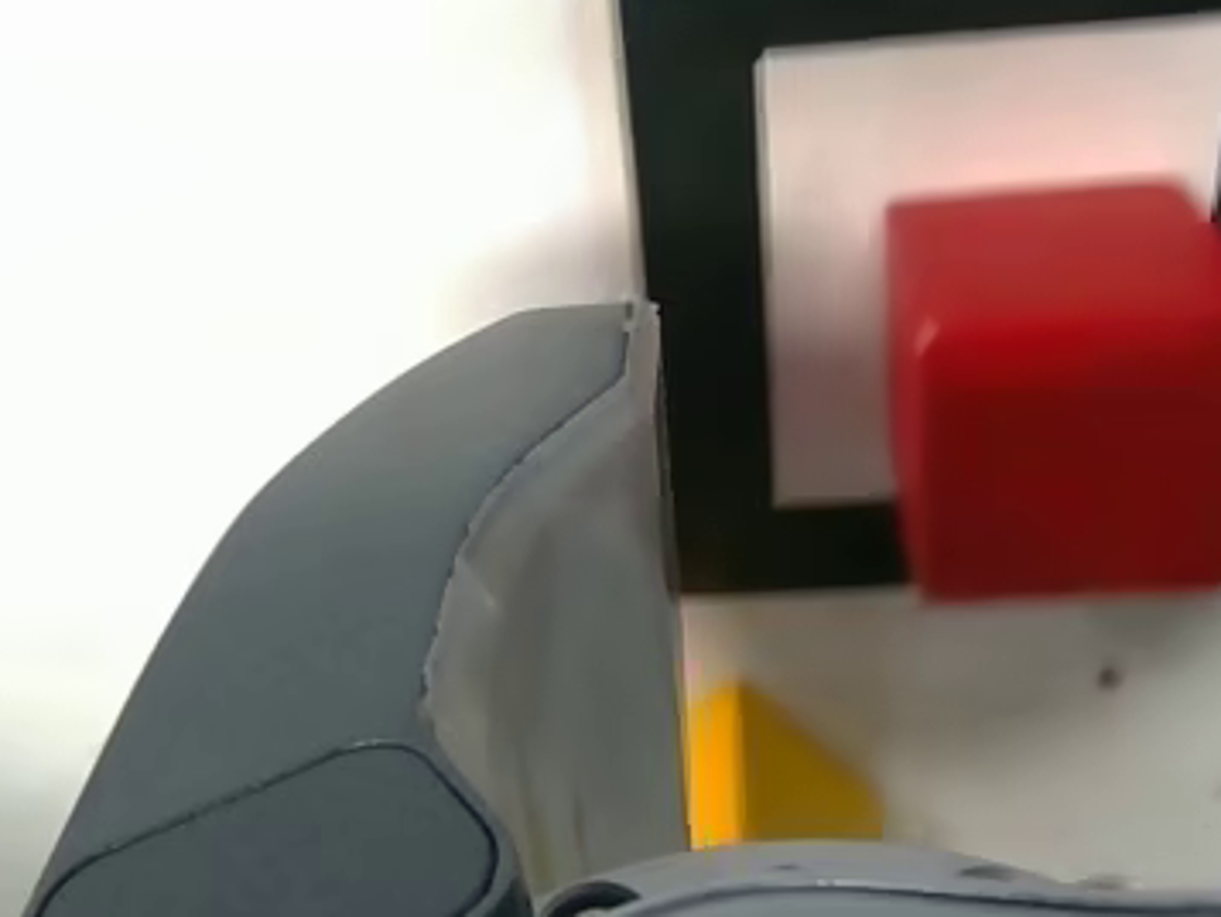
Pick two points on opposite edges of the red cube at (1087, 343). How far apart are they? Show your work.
Physical size ≈ 5.2 cm
Edges: (1081, 188), (1097, 588)
Apparent size = √((1097 - 1081)² + (588 - 188)²) = 400 px
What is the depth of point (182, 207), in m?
0.19
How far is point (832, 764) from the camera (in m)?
0.24
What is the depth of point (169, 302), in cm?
19.4
